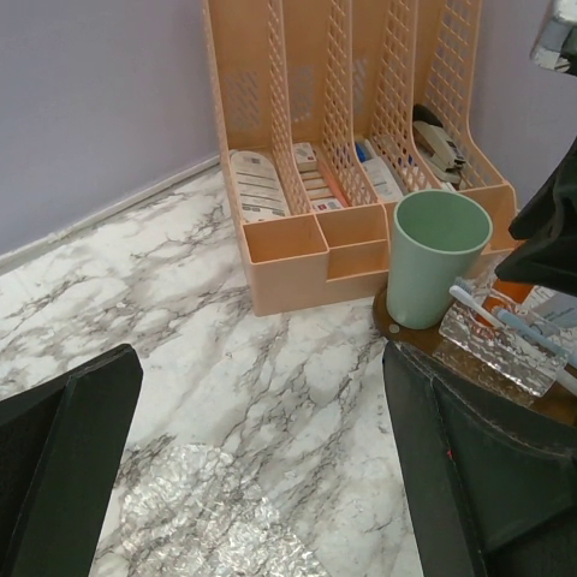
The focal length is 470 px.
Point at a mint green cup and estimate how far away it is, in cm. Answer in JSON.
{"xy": [442, 228], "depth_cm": 46.7}
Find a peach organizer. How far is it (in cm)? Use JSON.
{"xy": [322, 72], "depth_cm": 66.3}
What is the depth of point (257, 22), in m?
0.59
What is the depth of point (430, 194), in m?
0.45
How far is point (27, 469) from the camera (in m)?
0.08
